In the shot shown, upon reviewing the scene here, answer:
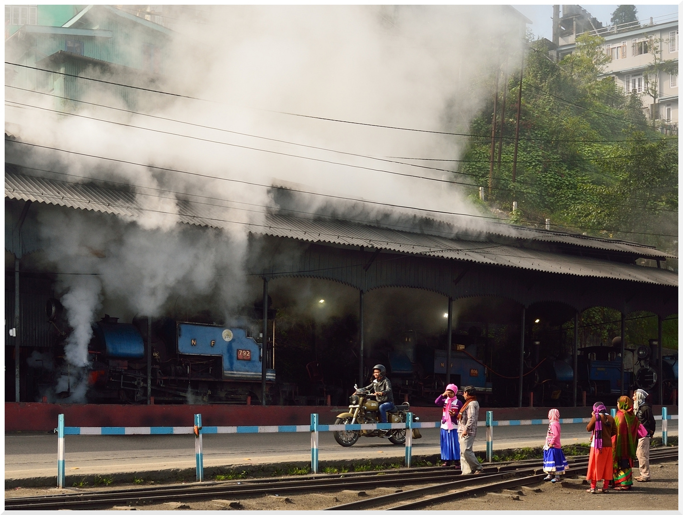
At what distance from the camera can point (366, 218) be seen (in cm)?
2352

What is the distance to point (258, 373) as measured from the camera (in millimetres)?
20000

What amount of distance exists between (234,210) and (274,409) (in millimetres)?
5166

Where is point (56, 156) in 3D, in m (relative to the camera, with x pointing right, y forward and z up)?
(-6.70, 18.00, 2.39)

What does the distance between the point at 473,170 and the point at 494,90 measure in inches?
248

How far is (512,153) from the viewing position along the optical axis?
48.8 metres

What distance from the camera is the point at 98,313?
18.8m

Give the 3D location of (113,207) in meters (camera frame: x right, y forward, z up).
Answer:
(-5.05, 16.89, 1.11)

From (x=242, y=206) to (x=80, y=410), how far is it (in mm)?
6905

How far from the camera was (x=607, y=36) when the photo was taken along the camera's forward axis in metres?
68.3

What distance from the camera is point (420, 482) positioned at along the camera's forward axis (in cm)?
1107

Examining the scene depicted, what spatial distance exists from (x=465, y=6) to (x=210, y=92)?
55.1ft

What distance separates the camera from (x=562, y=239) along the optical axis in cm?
2883

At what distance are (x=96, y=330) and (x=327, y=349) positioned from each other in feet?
30.3

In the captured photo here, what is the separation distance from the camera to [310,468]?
468 inches

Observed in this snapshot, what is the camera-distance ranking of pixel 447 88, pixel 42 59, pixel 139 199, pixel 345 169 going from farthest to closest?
pixel 447 88 → pixel 42 59 → pixel 345 169 → pixel 139 199

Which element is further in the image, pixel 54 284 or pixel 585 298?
pixel 585 298

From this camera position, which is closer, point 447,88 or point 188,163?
point 188,163

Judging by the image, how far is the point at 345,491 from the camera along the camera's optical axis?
9.89 metres

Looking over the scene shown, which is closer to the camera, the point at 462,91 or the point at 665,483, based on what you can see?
the point at 665,483

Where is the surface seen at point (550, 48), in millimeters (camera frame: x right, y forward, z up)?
(18238, 66750, 18259)

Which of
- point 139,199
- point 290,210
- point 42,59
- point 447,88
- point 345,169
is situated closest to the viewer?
point 139,199

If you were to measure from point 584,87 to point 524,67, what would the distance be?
5.48 m
